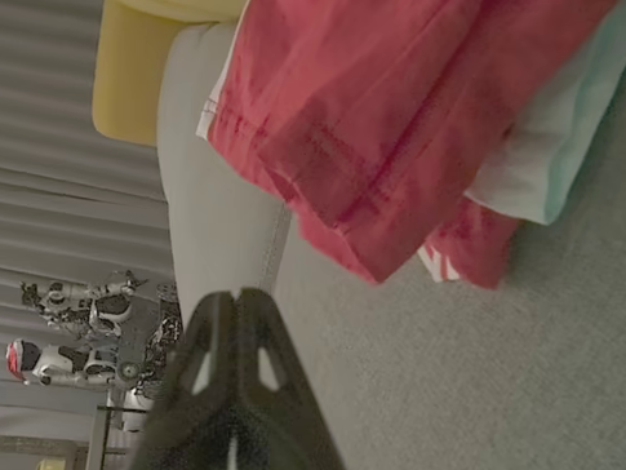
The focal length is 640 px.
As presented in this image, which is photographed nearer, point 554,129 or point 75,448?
point 554,129

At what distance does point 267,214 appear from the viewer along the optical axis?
26.93 inches

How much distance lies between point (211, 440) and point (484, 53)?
12.1 centimetres

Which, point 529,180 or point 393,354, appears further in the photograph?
point 393,354

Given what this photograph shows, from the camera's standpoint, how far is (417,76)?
0.163m

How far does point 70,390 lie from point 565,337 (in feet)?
14.158

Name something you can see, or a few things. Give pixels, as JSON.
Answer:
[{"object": "garment", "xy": [436, 4]}]

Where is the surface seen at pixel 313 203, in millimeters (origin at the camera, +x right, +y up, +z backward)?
(0, 9, -177)

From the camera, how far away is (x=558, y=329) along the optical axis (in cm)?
18.8

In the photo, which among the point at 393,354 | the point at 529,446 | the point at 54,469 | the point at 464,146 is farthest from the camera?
the point at 54,469

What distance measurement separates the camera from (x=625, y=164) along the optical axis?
17.6cm

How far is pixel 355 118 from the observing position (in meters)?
0.170

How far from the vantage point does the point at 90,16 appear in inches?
136.71

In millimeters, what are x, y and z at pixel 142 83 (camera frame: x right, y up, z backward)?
(-770, 687, -2836)

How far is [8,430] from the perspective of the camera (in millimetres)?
3669

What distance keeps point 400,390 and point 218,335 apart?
7.04 inches

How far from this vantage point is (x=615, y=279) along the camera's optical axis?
17.4cm

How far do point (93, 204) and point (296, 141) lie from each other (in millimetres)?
3873
